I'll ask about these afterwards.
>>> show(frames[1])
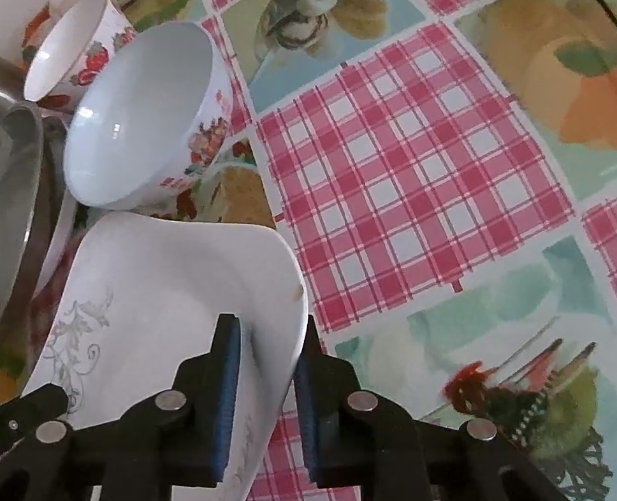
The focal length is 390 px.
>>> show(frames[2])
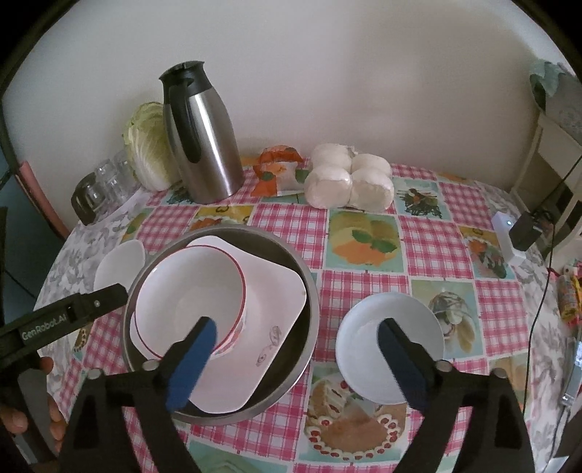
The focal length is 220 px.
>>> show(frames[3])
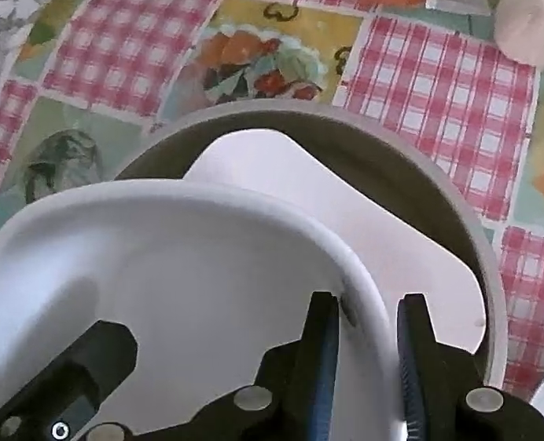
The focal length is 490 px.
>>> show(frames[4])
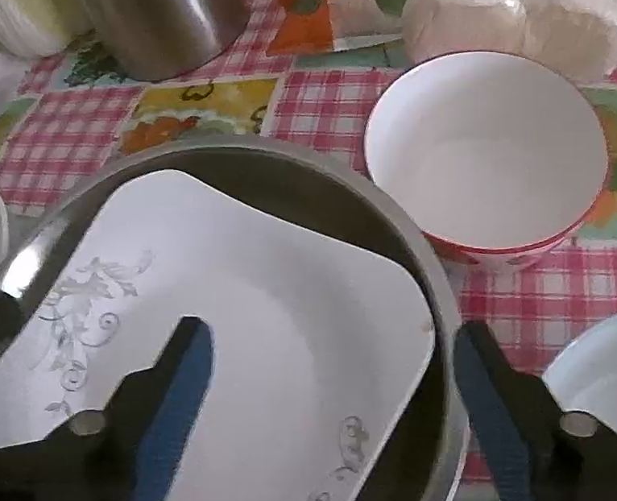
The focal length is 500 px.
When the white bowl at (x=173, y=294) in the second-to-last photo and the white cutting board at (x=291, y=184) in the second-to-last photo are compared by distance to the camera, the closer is the white bowl.
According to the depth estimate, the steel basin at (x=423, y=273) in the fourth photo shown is 18.3 centimeters from the camera.
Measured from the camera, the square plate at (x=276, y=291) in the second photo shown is 22.9 centimeters away.
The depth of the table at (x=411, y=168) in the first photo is 17.1 centimeters.
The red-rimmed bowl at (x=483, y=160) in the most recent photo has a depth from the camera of 25.7 centimeters.
